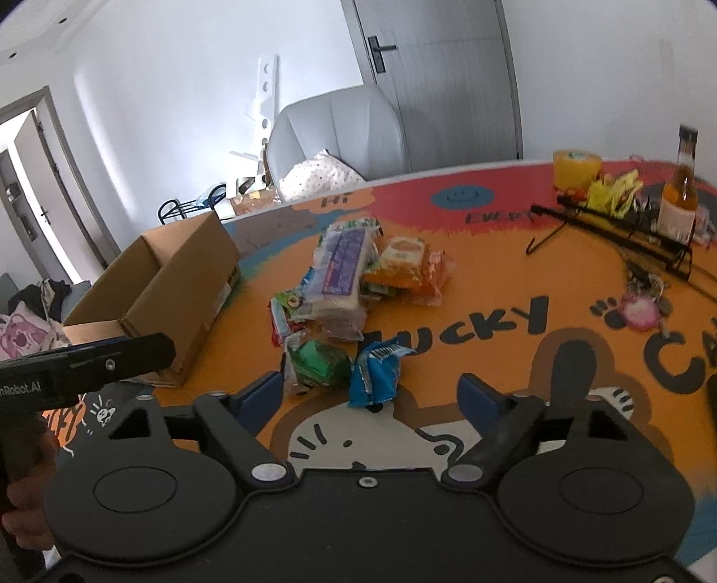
Find a blue packet and give the pixel. Don't guess: give 'missing' if it isn't shown.
(x=373, y=375)
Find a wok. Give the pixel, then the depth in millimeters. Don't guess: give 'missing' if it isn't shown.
missing
